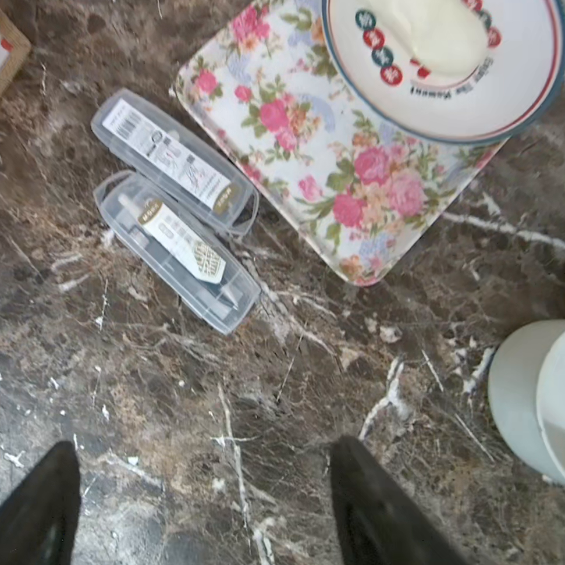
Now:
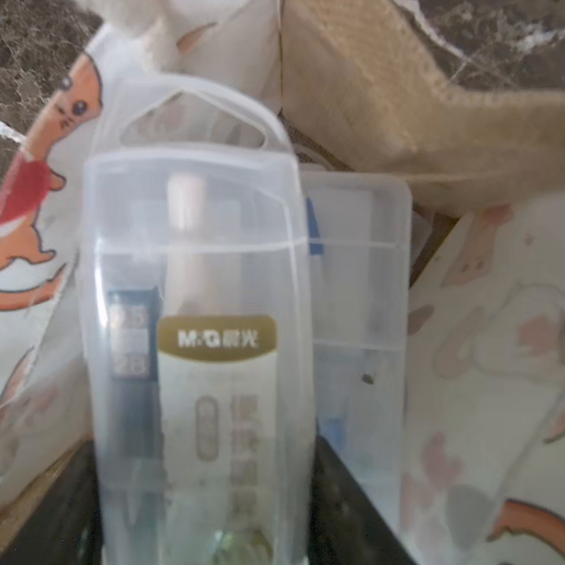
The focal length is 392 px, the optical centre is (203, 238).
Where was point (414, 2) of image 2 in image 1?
out of view
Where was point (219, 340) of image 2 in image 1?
out of view
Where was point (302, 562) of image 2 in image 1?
out of view
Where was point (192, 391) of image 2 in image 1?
out of view
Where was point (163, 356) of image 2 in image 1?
out of view
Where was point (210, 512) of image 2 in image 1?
out of view
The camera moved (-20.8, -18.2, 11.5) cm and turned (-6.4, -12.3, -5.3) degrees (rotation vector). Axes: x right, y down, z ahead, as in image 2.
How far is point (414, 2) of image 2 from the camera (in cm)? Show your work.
Match in image 1: out of view, so can't triangulate
Estimated depth ≈ 22.3 cm
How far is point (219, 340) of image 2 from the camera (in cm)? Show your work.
Match in image 1: out of view, so can't triangulate
Estimated depth ≈ 7.1 cm
